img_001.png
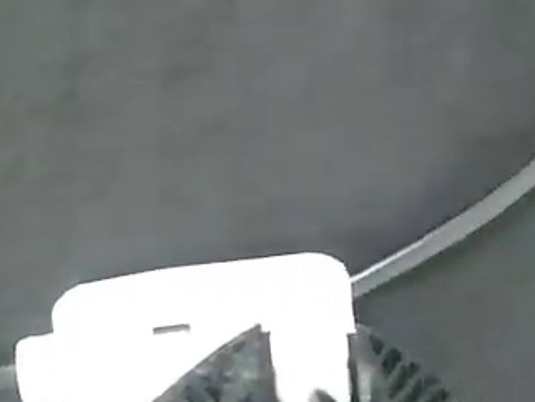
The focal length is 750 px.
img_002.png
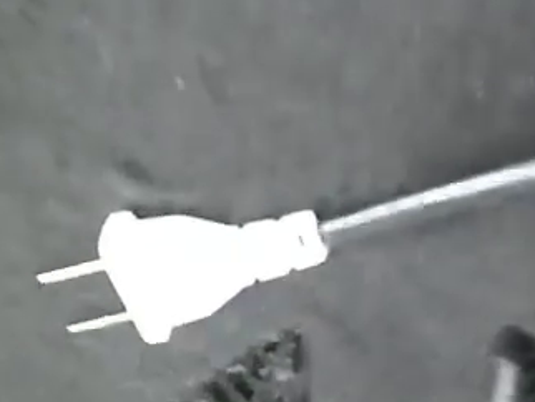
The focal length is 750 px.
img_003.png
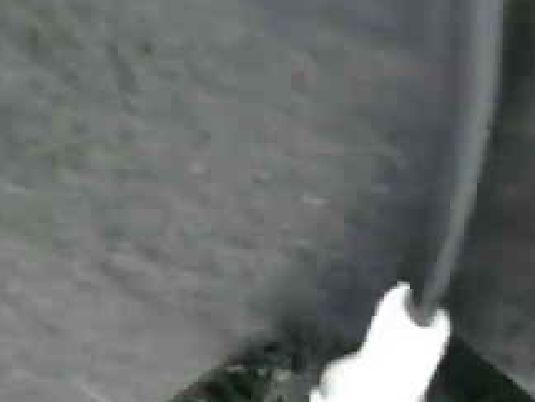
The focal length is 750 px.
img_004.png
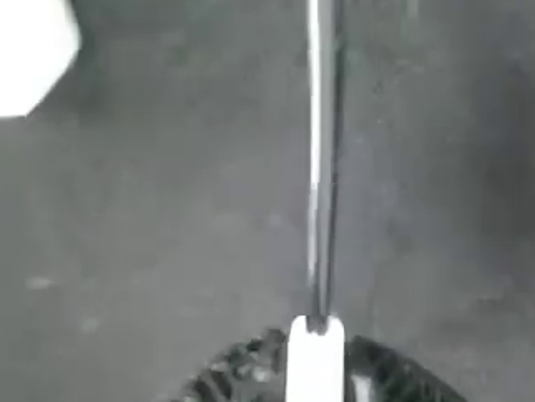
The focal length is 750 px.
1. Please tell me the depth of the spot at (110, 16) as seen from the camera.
approximately 13.1 cm
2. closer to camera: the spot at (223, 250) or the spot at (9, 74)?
the spot at (9, 74)
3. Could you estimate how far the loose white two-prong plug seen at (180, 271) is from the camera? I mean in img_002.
approximately 15.5 cm
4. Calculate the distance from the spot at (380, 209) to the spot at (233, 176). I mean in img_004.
approximately 2.9 cm
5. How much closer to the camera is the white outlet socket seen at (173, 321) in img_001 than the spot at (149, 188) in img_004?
2.1 cm
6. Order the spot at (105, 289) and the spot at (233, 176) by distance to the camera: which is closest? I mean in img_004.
the spot at (233, 176)
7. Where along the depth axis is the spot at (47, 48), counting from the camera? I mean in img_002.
approximately 13.8 cm
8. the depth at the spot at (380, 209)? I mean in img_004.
approximately 14.7 cm
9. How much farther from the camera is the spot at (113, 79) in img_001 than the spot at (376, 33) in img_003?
6.8 cm
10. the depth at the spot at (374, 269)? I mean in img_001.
approximately 15.4 cm
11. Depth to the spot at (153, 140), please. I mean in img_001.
approximately 14.8 cm
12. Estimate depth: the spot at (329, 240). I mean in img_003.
approximately 10.4 cm
